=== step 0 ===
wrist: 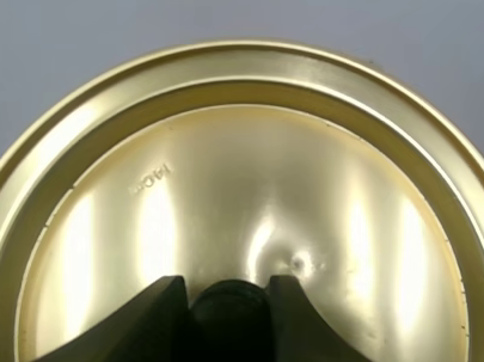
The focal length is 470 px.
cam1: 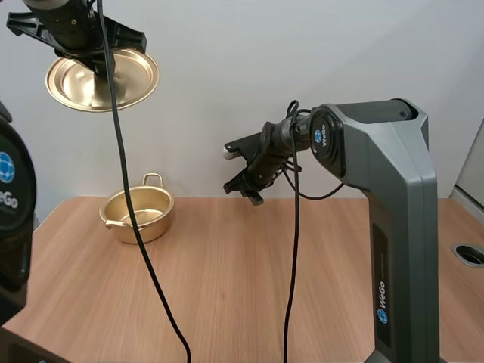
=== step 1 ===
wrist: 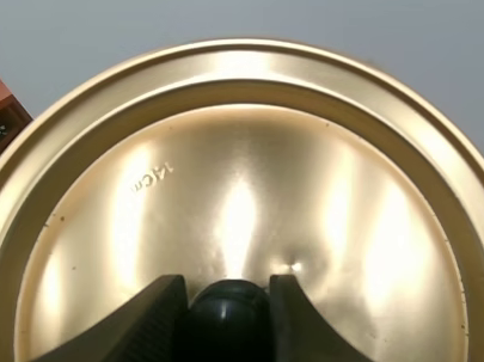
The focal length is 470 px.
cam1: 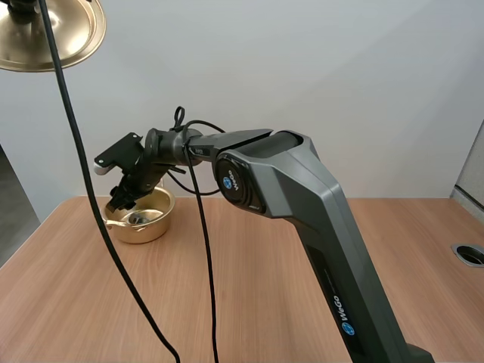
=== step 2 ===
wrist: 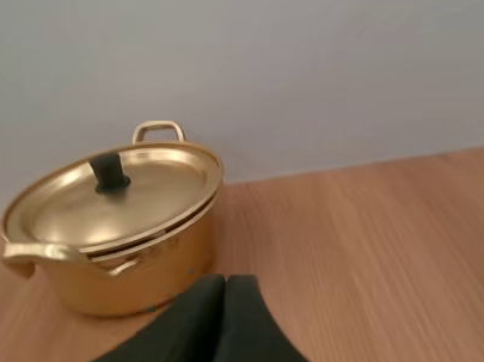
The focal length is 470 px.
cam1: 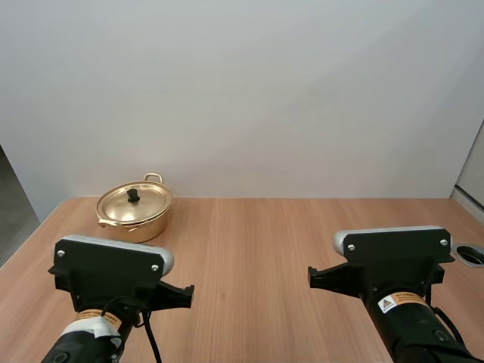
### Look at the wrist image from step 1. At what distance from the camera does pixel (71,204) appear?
~15.0 cm

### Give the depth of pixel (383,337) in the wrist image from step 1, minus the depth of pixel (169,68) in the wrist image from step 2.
-32.3 cm

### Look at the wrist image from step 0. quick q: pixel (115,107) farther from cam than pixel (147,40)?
no

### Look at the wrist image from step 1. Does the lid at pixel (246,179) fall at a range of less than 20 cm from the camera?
yes

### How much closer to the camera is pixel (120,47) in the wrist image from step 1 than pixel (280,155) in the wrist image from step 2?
6.8 cm

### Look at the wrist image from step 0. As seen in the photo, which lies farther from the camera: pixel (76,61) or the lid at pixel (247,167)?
pixel (76,61)

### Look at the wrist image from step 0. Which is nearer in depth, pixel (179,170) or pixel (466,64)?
pixel (179,170)

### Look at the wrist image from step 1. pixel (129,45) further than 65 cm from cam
no

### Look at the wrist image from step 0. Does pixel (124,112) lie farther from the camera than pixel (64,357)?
yes

